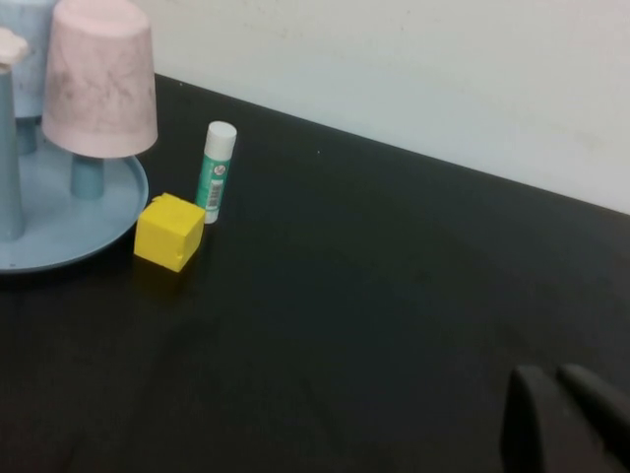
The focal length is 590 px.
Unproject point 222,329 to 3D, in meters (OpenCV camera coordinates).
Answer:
(-0.049, 0.050, 0.347)

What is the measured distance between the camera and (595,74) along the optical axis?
511 mm

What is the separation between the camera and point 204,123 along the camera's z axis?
499 mm

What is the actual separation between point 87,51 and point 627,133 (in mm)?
464

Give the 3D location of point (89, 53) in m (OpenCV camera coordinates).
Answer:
(-0.115, -0.100, 0.316)

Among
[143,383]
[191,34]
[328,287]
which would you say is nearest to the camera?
[143,383]

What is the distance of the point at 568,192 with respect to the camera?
0.586 m

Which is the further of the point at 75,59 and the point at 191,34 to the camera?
the point at 191,34

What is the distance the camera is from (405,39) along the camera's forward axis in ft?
1.664

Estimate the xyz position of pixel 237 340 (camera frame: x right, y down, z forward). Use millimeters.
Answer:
(-40, 56, 345)

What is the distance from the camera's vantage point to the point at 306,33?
51.0 cm

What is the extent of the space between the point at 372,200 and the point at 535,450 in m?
0.402

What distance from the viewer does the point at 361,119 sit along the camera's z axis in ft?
1.825

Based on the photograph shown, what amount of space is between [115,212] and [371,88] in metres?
0.264

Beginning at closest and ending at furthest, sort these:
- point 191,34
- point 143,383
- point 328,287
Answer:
point 143,383 → point 328,287 → point 191,34

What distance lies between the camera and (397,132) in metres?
0.561

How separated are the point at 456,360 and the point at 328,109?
0.272 meters

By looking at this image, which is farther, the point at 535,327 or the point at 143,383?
the point at 535,327

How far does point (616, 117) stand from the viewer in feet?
1.751

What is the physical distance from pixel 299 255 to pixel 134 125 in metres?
0.138

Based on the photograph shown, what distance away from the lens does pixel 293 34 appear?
512mm

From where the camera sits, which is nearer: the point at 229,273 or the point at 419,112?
the point at 229,273

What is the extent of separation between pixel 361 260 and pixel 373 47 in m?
0.200
